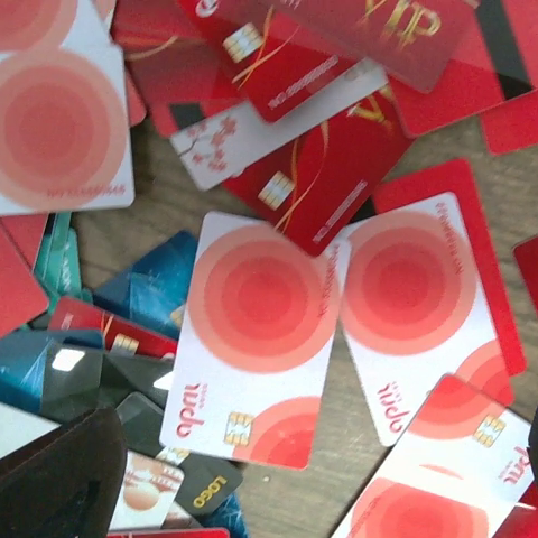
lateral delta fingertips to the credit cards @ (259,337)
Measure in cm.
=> 2.4 left
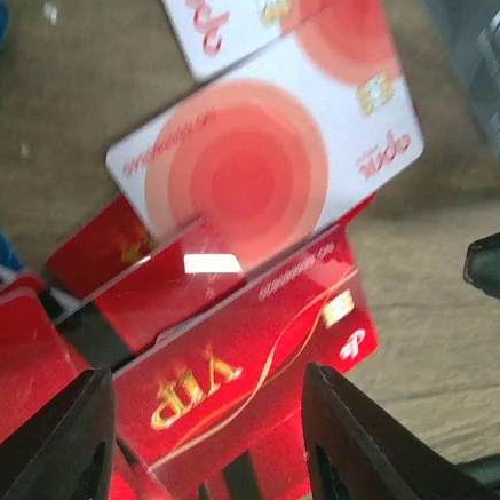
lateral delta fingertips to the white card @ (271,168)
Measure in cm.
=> 1.7 right
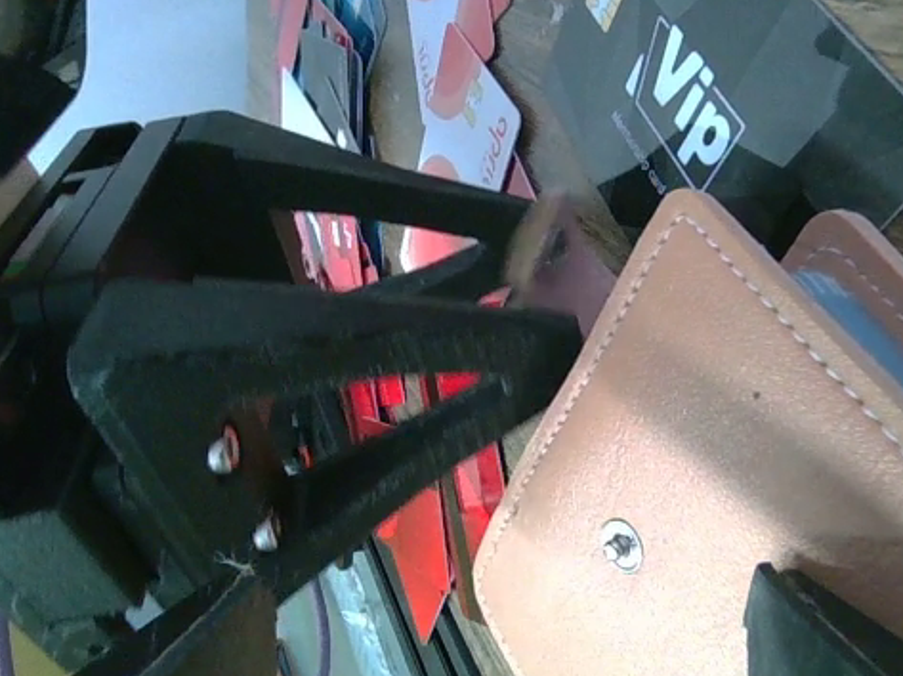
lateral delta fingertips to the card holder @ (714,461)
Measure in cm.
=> 2.7 right
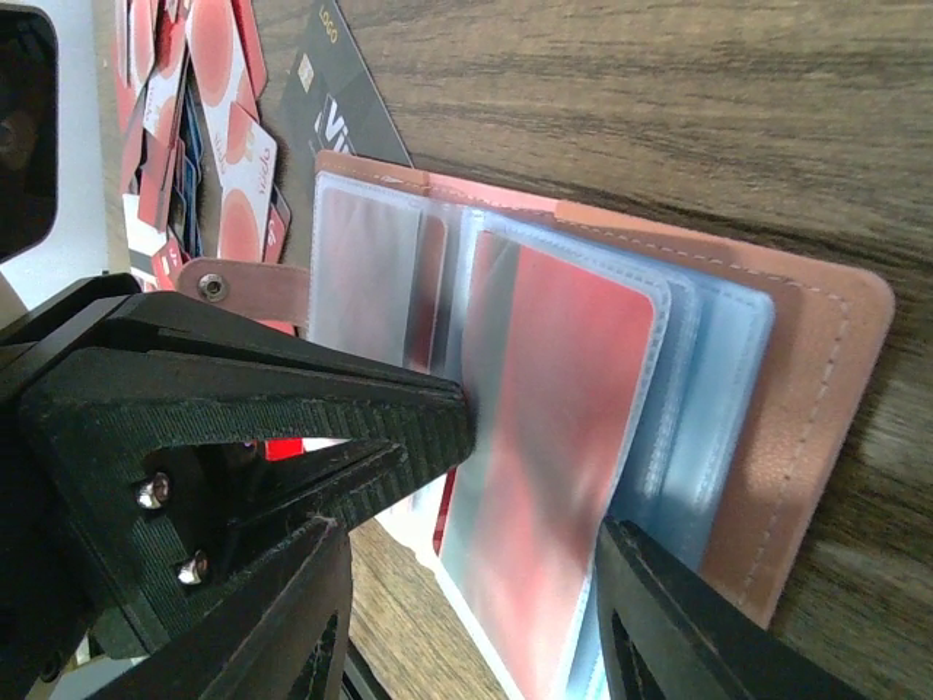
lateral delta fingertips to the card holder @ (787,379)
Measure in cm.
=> 4.5 right
